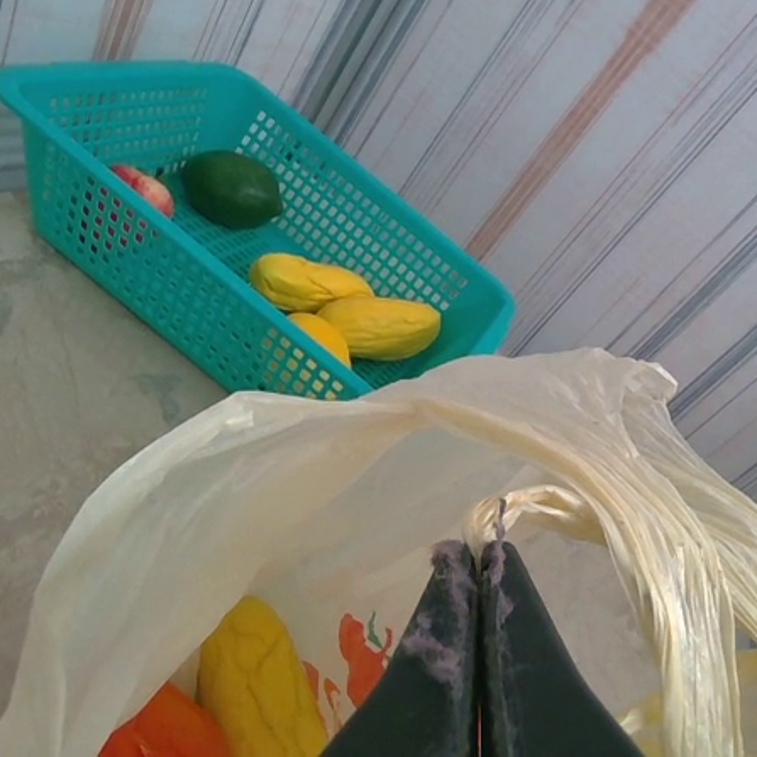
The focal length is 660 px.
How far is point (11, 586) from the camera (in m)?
0.310
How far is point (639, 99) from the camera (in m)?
0.677
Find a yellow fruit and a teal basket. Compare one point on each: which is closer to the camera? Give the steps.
Yellow fruit: pixel (385, 329), depth: about 55.6 cm
Teal basket: pixel (92, 114), depth: about 47.9 cm
Comparison: 47.9 < 55.6
Answer: teal basket
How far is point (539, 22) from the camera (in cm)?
69.1
